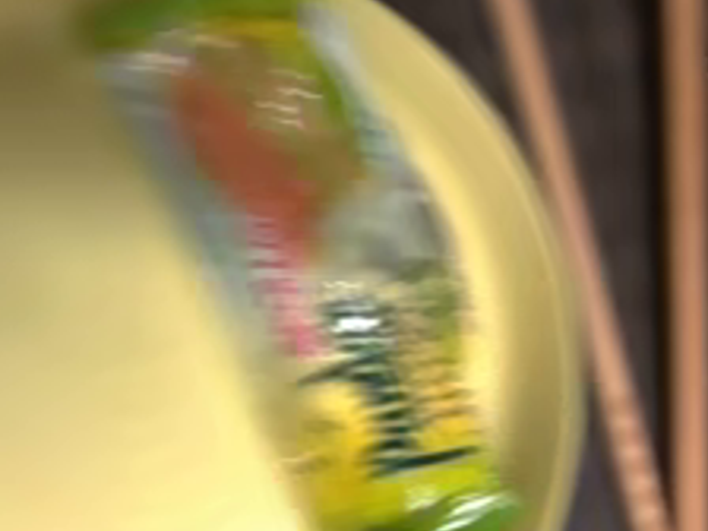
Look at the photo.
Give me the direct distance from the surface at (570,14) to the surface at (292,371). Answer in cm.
I get 10.5 centimeters.

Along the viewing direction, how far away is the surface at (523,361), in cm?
The camera is 23.0 centimeters from the surface at (523,361).

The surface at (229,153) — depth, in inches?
Around 8.3 inches.

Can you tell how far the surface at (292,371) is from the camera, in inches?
Maybe 8.5 inches.

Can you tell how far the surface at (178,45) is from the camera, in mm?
It's roughly 210 millimeters from the lens.

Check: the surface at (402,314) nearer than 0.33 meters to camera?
yes

